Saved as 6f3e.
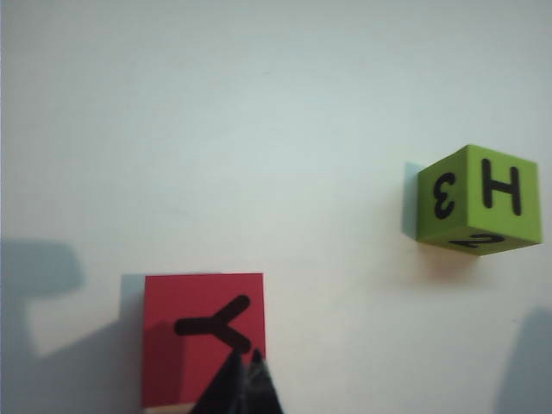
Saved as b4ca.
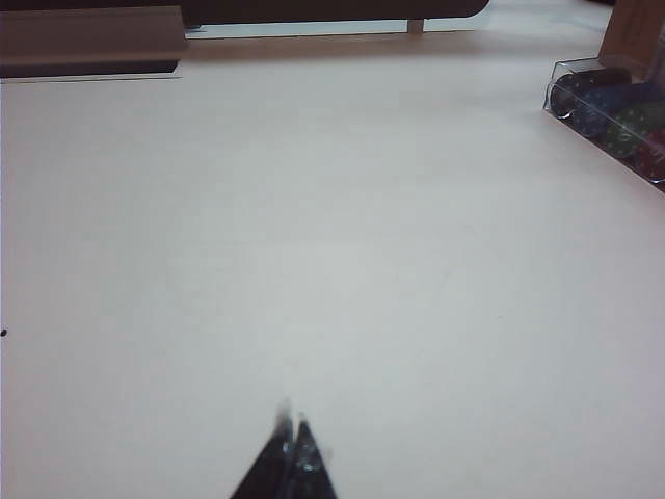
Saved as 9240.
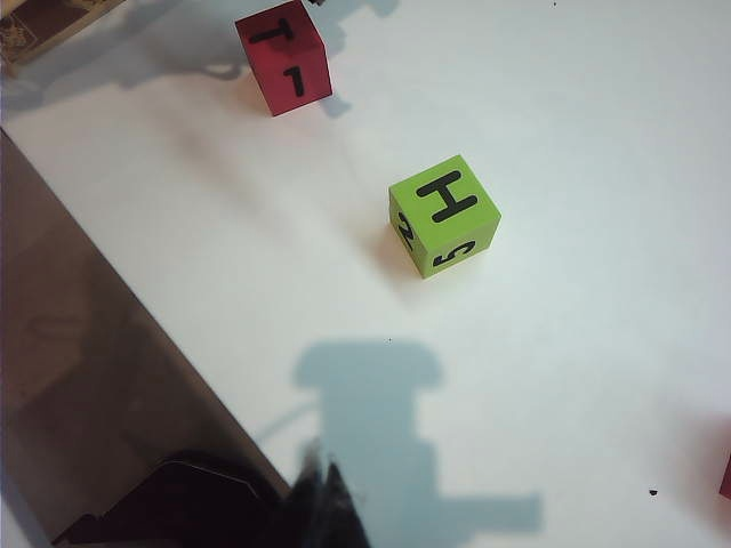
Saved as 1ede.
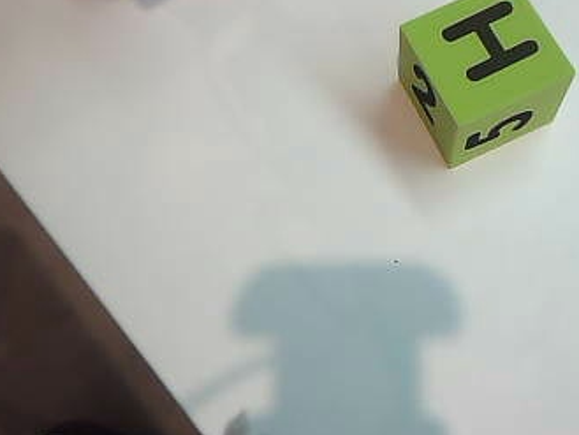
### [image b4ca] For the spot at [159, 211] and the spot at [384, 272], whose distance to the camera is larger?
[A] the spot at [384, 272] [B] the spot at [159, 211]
B

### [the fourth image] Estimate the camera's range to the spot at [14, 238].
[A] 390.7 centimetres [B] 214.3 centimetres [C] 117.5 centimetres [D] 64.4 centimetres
C

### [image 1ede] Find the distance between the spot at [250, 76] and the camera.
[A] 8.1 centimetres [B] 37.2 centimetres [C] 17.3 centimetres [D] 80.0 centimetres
B

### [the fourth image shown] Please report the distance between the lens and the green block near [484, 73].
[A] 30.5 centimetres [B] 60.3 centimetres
A

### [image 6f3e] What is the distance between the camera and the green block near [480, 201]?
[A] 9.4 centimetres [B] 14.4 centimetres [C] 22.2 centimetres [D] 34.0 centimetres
C

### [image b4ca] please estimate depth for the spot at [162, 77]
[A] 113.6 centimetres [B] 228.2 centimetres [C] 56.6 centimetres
C

